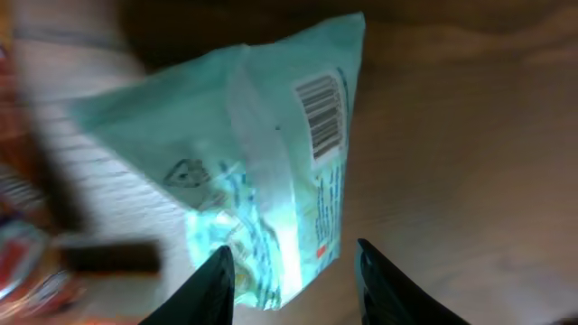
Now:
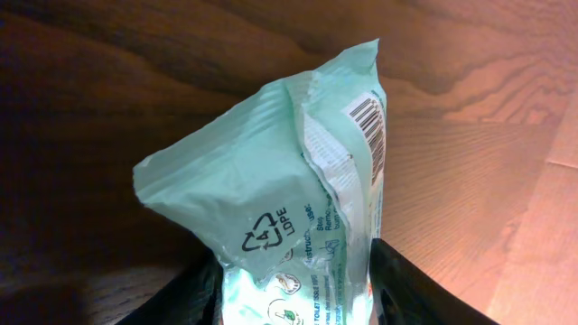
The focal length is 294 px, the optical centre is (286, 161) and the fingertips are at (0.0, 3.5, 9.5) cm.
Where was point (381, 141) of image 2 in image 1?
[335, 118]
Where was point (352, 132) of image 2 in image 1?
[289, 105]
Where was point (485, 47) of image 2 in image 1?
out of view
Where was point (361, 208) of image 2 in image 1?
[288, 177]
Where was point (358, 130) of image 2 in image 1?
[298, 104]
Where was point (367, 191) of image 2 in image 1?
[303, 164]
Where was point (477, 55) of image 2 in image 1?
out of view
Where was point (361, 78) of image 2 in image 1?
[332, 53]
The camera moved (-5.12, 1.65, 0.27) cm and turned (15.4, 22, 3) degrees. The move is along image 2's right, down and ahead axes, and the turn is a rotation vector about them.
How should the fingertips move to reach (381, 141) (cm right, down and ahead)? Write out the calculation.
Match in image 1: (335, 118)
Lens distortion: small
Without the rotation = (335, 118) rotated by (-15.4, -22, -3) degrees = (220, 199)
Disparity in x = 220 - 381 = -161 px
Pixels from centre = 220 - 286 = -66 px
Depth = (focal length × move right - pixels from centre × move ahead) / disparity = (294 × (-5.12) - (-66) × 0.27) / (-161) = (-1505.28 - (-17.82)) / (-161) = -1487.46 / (-161) = 9.2 cm
Right of the camera = (x - centre x) × depth / focal length = (381 - 286) × 9.2 / 294 = 3.0 cm
Down from the camera = (y - centre y) × depth / focal length = (141 - 161) × 9.2 / 294 = -0.6 cm
Offset = (right, down, depth) - fingertips = (3.0, -0.6, 9.2) - (0.0, 3.5, 9.5) = (3.0, -4.1, -0.3) cm
Would the fingertips close on that exact spot? no
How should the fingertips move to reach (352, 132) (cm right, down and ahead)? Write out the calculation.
Match in image 1: (289, 105)
Lens distortion: small
Without the rotation = (289, 105) rotated by (-15.4, -22, -3) degrees = (170, 188)
Disparity in x = 170 - 352 = -182 px
Pixels from centre = 170 - 286 = -116 px
Depth = (focal length × move right - pixels from centre × move ahead) / disparity = (294 × (-5.12) - (-116) × 0.27) / (-182) = (-1505.28 - (-31.32)) / (-182) = -1473.96 / (-182) = 8.1 cm
Right of the camera = (x - centre x) × depth / focal length = (352 - 286) × 8.1 / 294 = 1.8 cm
Down from the camera = (y - centre y) × depth / focal length = (132 - 161) × 8.1 / 294 = -0.8 cm
Offset = (right, down, depth) - fingertips = (1.8, -0.8, 8.1) - (0.0, 3.5, 9.5) = (1.8, -4.3, -1.4) cm
Would the fingertips close on that exact spot? no
